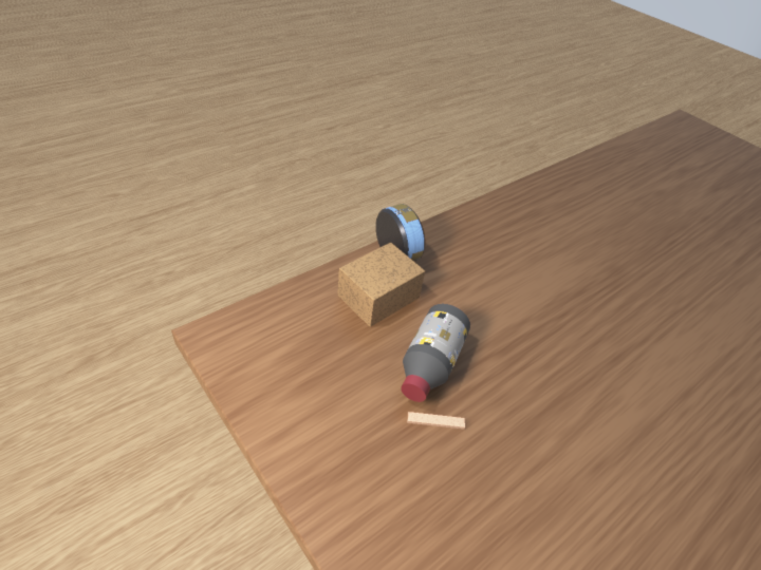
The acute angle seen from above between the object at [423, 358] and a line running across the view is 65 deg.
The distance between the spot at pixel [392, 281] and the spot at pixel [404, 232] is 3 inches.
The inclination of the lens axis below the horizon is 45 deg.
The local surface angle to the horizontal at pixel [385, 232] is 90 deg.
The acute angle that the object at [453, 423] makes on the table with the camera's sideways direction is 4 deg.
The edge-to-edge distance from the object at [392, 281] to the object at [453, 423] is 5 inches.
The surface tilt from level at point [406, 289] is 90 deg.
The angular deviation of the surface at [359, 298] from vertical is 0 deg.
